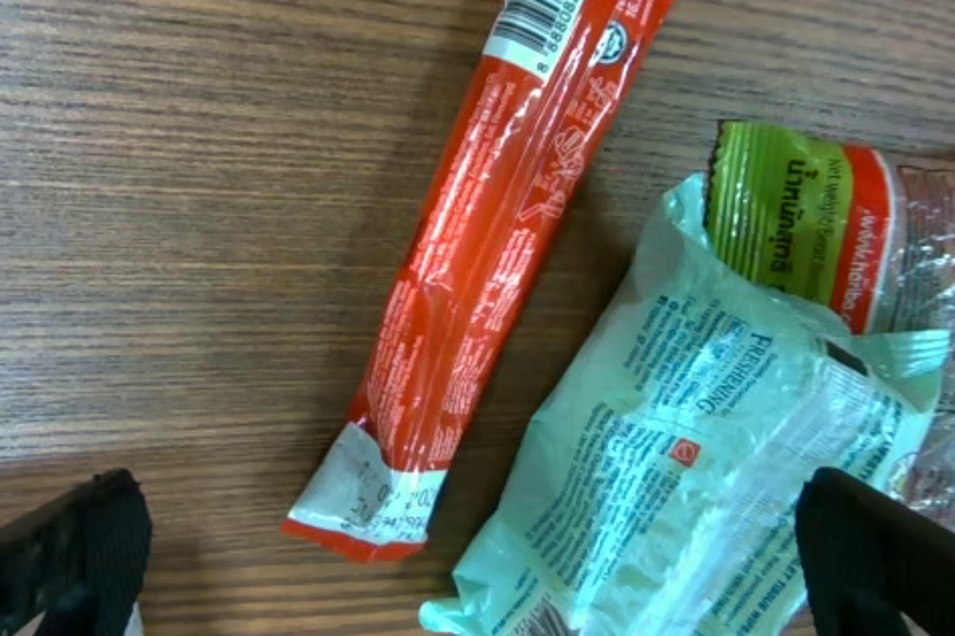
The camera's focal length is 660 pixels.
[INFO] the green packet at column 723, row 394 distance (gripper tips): 6 centimeters
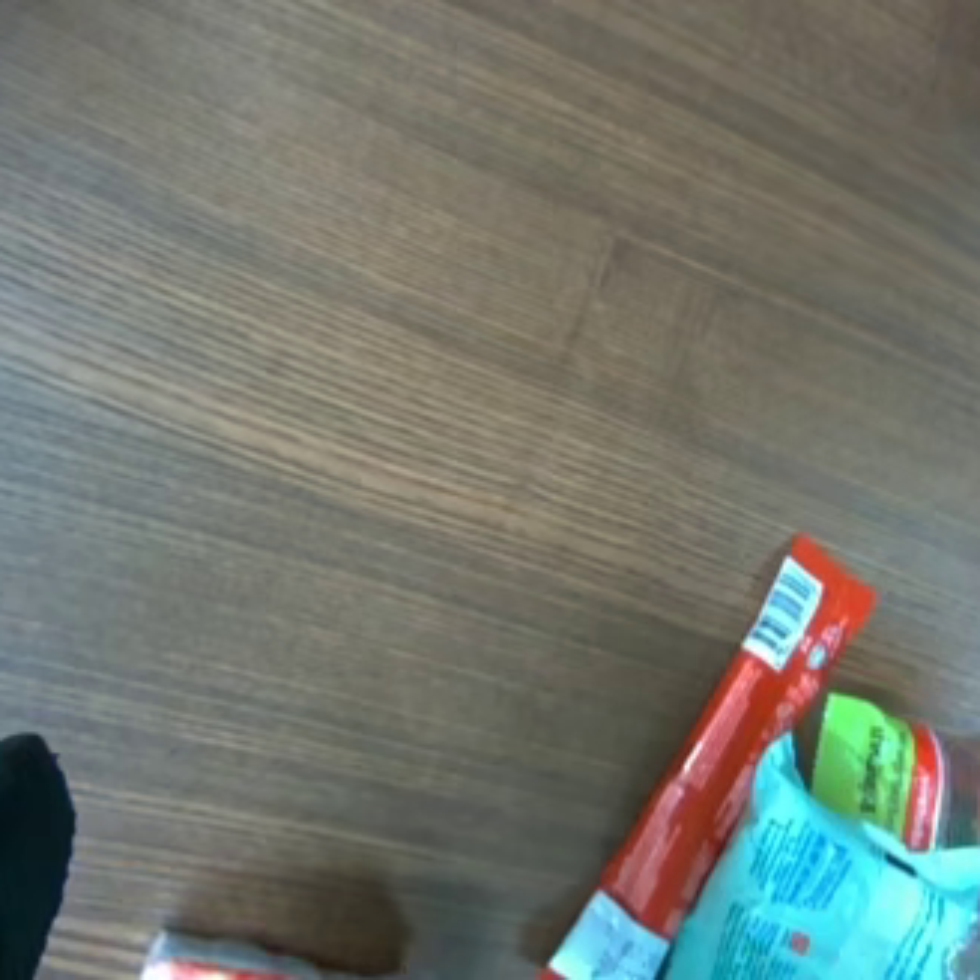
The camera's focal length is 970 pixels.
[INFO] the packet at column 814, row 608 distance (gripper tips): 23 centimeters
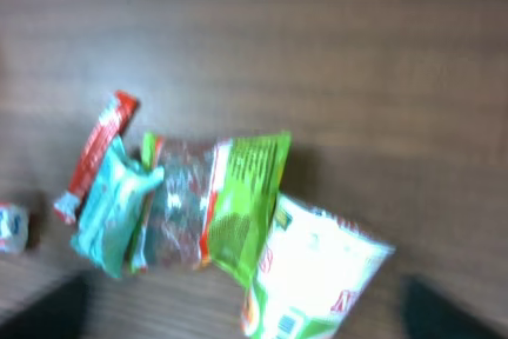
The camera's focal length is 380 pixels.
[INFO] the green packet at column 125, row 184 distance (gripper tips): 29 centimeters
